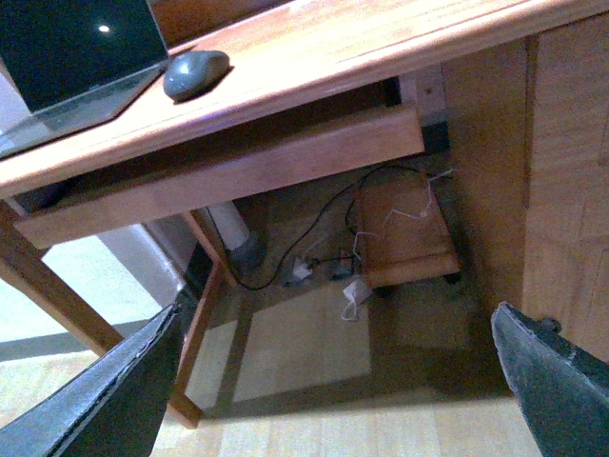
<question>I need the approach-axis distance from the fingertips to the mouse. [metres] Just the number.</question>
<answer>0.356</answer>
<question>Side offset from my fingertips to the mouse? [metres]</question>
<answer>0.125 to the left</answer>
<question>How much higher or lower than the tool line is the mouse, as seen by the wrist camera? [metres]</question>
<answer>0.018 up</answer>
